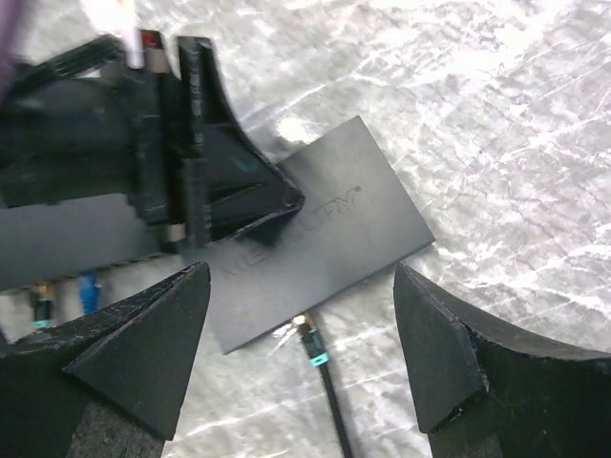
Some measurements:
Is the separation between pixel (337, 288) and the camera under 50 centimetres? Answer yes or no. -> yes
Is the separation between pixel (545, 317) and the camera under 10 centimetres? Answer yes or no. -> no
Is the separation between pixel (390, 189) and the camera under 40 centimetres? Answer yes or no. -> yes
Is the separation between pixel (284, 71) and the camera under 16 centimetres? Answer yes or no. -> no
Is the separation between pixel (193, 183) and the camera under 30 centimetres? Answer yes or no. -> yes
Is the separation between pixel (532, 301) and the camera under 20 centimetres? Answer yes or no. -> no
